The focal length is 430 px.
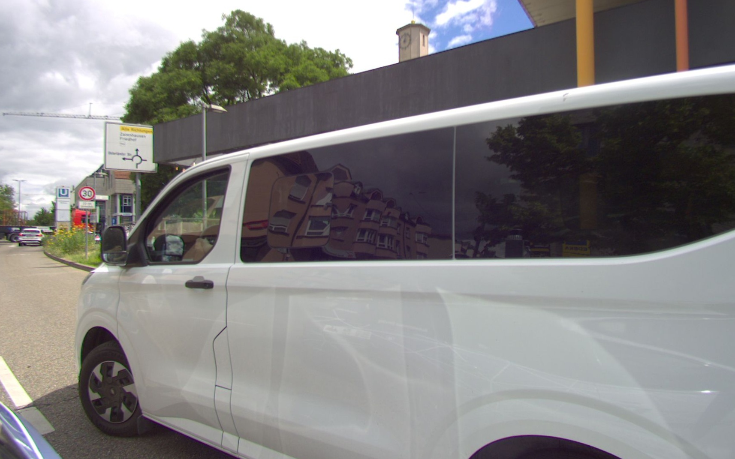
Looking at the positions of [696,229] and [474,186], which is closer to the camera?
[696,229]

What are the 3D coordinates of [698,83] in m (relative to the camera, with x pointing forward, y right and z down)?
(1.25, 0.97, -0.41)

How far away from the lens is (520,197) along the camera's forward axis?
4.81ft

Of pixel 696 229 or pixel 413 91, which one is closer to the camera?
pixel 696 229

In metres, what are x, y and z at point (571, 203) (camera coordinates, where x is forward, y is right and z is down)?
(1.41, 0.67, -0.08)

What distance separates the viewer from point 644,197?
126 centimetres

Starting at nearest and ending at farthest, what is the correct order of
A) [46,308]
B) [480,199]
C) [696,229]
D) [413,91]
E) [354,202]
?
[696,229] < [480,199] < [413,91] < [354,202] < [46,308]

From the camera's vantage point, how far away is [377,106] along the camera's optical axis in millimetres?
1939

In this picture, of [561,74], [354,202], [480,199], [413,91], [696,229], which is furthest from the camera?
[354,202]

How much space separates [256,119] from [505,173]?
1407 mm

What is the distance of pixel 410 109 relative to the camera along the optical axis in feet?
5.26

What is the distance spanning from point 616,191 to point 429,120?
2.51ft

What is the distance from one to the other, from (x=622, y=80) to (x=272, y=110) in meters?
1.67

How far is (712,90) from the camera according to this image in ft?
4.04

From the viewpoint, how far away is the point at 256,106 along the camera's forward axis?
2.26 meters

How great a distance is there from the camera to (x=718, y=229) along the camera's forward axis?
111cm

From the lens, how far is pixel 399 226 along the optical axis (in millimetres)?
1722

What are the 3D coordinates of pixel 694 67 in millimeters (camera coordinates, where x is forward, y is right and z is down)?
(1219, 936, -453)

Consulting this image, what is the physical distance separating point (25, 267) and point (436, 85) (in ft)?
68.3

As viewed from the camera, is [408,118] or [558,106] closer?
[558,106]

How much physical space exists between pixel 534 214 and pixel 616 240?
10.2 inches

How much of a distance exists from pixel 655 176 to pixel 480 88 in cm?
62

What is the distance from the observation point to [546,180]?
1479mm
